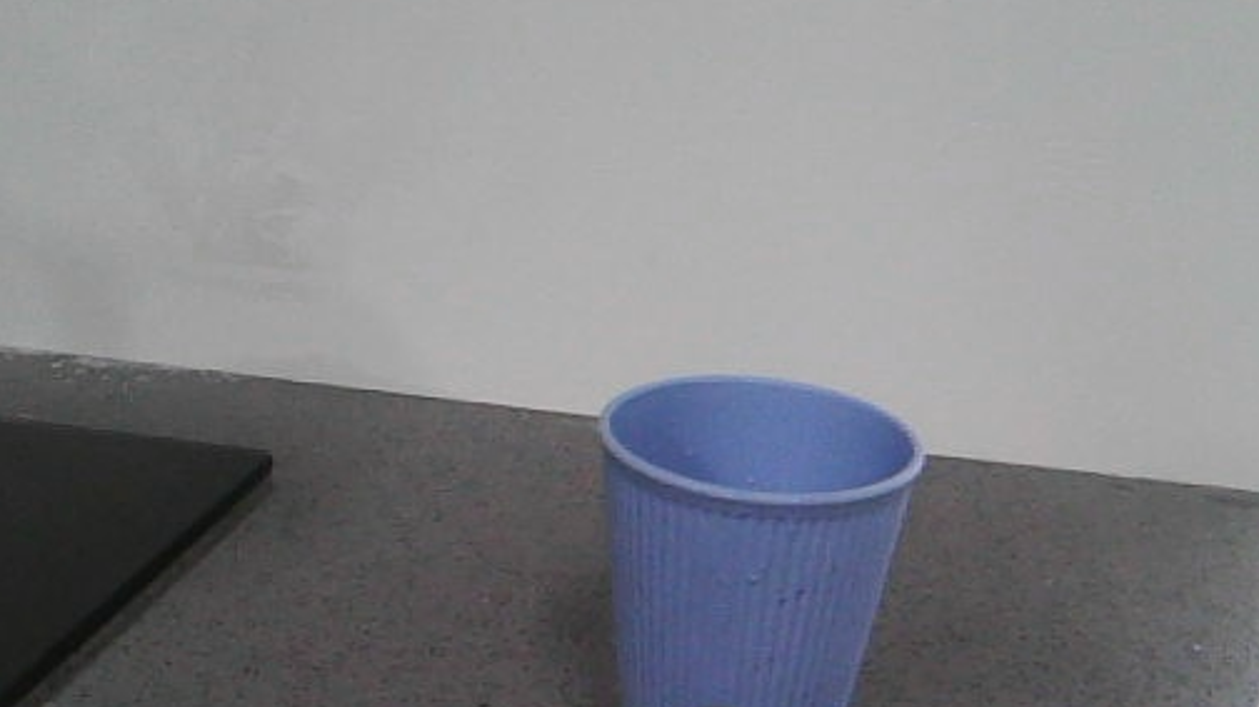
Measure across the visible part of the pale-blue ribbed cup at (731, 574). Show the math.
Physical size ≈ 6.9 cm
Edge pixels: (610, 537), (875, 618)
Size in the image = sqrt((875 - 610)^2 + (618 - 537)^2) = 277 px
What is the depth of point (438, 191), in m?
0.562
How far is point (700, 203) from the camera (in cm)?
54.9
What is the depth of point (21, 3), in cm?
55.4
